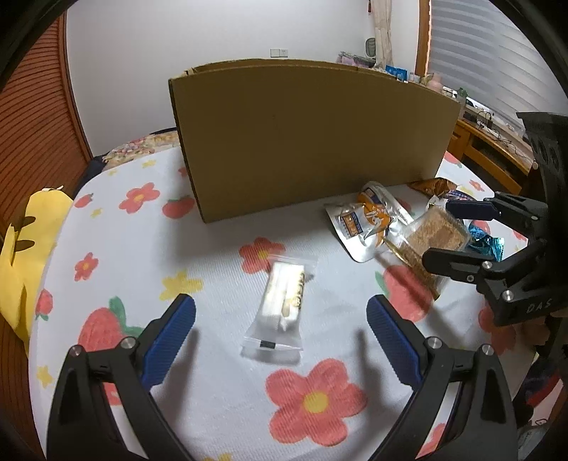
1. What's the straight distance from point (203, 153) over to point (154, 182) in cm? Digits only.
14.2
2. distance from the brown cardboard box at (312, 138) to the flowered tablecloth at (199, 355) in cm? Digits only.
16.4
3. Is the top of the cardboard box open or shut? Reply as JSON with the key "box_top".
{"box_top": "open"}
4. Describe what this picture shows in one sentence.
A robot's wrist camera looks over a table with a floral cloth, a cardboard box and several small packets, with another black robot gripper reaching in from the right.
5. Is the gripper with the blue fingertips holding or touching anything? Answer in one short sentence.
No, it is not holding or touching anything.
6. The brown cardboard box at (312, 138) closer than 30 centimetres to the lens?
yes
